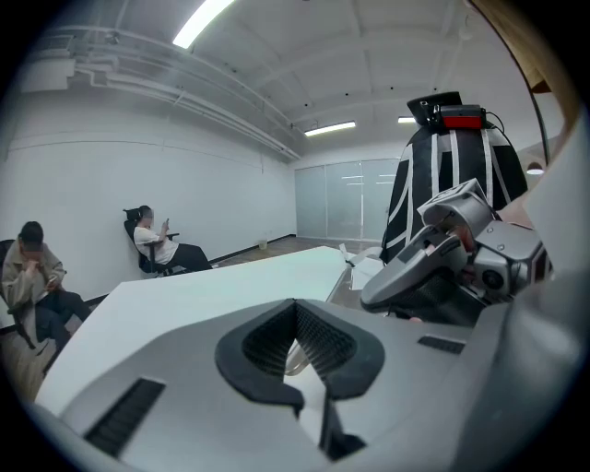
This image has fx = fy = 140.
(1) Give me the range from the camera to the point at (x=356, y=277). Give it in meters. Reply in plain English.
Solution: The estimated depth of the point at (x=356, y=277) from the camera is 0.372 meters.
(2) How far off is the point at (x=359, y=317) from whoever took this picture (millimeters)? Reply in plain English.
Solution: Looking through the camera, the point at (x=359, y=317) is about 73 millimeters away.
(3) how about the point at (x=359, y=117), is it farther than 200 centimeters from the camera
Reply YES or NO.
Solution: YES
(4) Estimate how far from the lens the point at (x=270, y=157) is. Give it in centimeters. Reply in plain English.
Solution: The z-distance from the camera to the point at (x=270, y=157) is 376.3 centimeters.
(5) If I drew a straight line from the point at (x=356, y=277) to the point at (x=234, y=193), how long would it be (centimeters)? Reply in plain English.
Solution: Straight-line distance, the point at (x=356, y=277) to the point at (x=234, y=193): 301.3 centimeters.
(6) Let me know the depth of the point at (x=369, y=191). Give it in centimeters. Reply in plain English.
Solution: The point at (x=369, y=191) has a depth from the camera of 353.7 centimeters.
